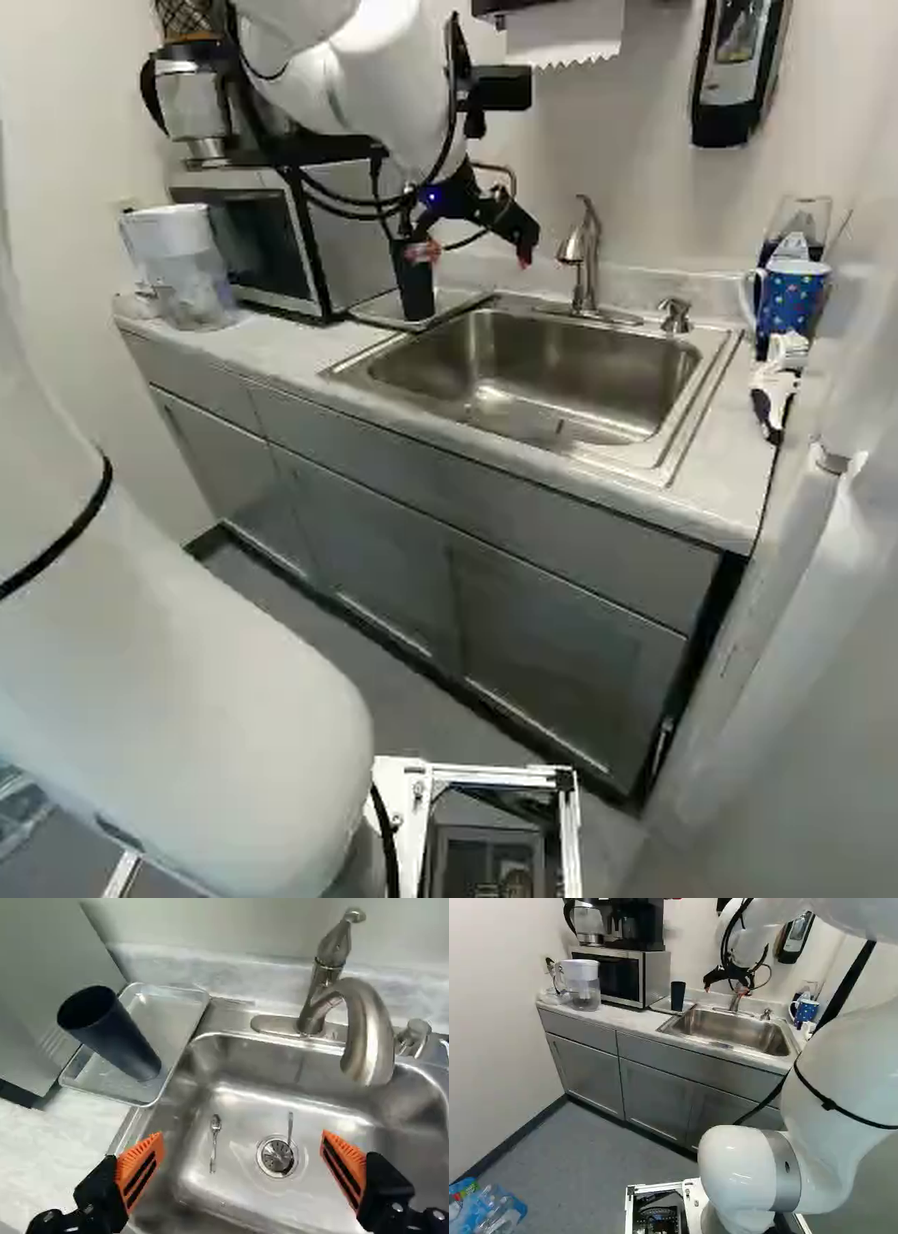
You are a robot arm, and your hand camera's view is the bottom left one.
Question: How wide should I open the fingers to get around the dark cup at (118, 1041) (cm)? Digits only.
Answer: 8

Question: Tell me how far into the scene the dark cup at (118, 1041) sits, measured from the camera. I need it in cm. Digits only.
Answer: 30

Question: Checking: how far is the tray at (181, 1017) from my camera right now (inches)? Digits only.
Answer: 19

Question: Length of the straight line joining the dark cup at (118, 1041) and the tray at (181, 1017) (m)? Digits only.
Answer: 0.22

